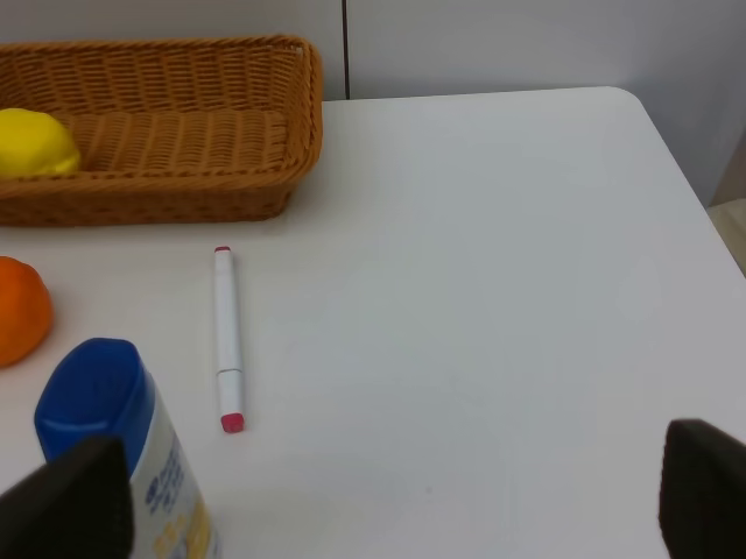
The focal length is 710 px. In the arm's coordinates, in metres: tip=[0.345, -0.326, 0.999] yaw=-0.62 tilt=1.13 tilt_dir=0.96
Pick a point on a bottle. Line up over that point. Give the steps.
Bottle: pixel (101, 394)
Spot straight below the gripper: below the image
Gap right in the image ≈ -0.095 m
Gap up in the image ≈ 0.082 m
Image right, in the arm's axes = (cos(yaw), sin(yaw)) = (cos(-0.62), sin(-0.62)) = (0.814, -0.581)
Image up, in the arm's axes = (-sin(yaw), cos(yaw)) = (0.581, 0.814)
Move = gap right × image right + gap up × image up = -0.095 × (0.814, -0.581) + 0.082 × (0.581, 0.814) = (-0.030, 0.122) m
Target = tip + move = (0.345, -0.326) + (-0.030, 0.122) = (0.315, -0.204) m
Length of the move = √((-0.030)² + 0.122²) = 0.126 m
Already lined up (within 0.02 m)? 0.126 ≥ 0.02, so no
